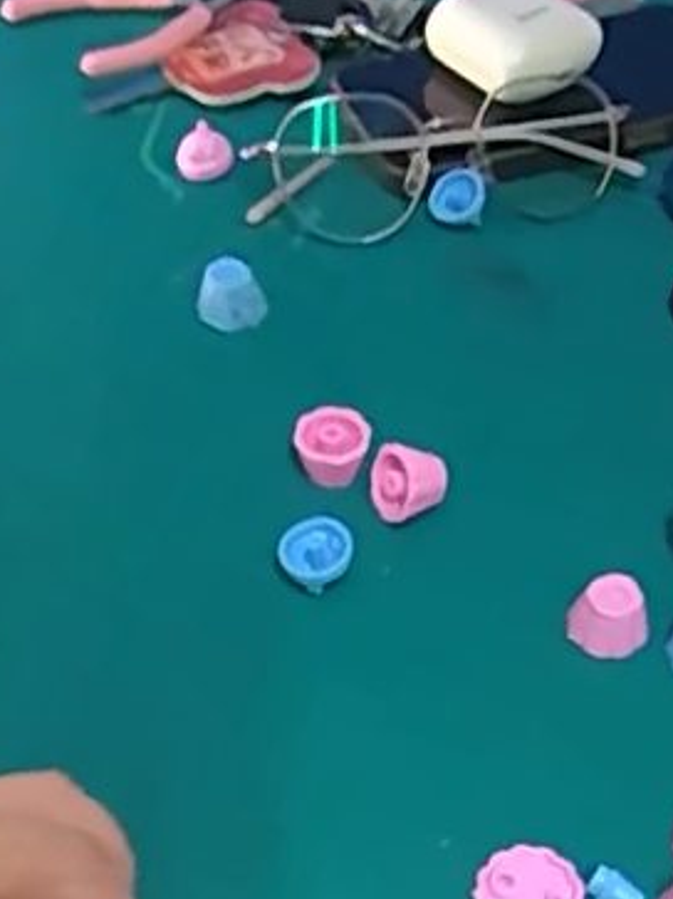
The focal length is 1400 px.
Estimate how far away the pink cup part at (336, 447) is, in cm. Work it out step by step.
Edges: (331, 405), (331, 489)
True size ≈ 2.3 cm
Size in the image = 489 - 405 = 84 px
Depth = focal length * true size / size in the image = 1400 * 2.3 / 84 = 38.3 cm
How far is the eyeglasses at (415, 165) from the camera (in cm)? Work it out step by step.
Edges: (270, 175), (646, 167)
True size ≈ 12.6 cm
Size in the image = sqrt((646 - 270)^2 + (175 - 167)^2) = 376 px
Depth = focal length * true size / size in the image = 1400 * 12.6 / 376 = 46.9 cm
